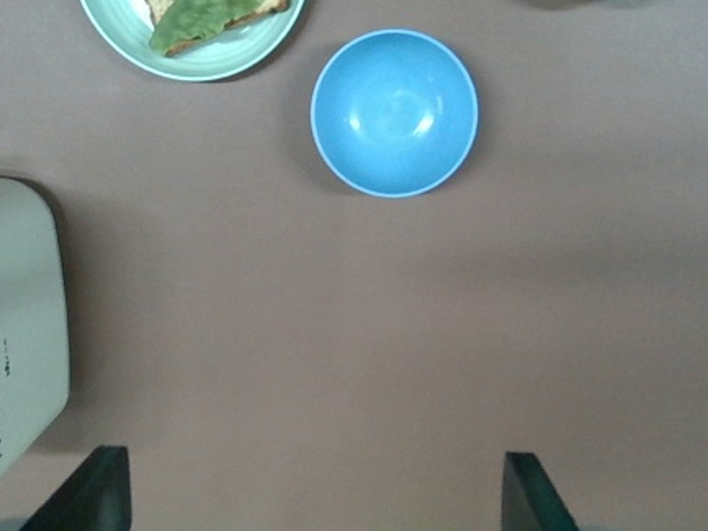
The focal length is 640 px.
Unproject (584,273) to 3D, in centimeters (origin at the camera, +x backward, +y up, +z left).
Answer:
(-59.9, -0.8, -21.9)

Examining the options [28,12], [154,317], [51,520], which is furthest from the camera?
[154,317]

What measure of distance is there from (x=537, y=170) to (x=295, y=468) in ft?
1.272

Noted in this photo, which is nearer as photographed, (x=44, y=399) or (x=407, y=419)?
(x=44, y=399)

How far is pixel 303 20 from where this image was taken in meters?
0.544

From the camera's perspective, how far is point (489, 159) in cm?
57.3

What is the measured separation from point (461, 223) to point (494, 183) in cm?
4.7

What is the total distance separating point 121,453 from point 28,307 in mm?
453

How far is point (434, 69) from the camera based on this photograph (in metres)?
0.526

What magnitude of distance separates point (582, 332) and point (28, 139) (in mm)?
555

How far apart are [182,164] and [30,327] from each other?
19.4 centimetres

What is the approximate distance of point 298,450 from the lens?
2.173 ft

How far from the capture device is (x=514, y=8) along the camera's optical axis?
1.759 feet

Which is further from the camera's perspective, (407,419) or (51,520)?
(407,419)

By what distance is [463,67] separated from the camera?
0.498 meters

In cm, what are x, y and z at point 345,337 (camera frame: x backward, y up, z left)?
(-62.6, -7.0, 0.8)

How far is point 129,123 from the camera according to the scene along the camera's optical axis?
1.879 ft

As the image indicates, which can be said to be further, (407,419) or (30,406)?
(407,419)

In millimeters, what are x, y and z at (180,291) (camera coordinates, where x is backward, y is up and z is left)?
(-618, -25, 168)

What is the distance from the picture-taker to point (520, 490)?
133mm

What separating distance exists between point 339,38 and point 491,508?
0.499 meters

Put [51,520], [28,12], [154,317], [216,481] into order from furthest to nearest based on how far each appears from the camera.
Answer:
1. [216,481]
2. [154,317]
3. [28,12]
4. [51,520]

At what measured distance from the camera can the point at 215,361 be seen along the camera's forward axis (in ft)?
2.092
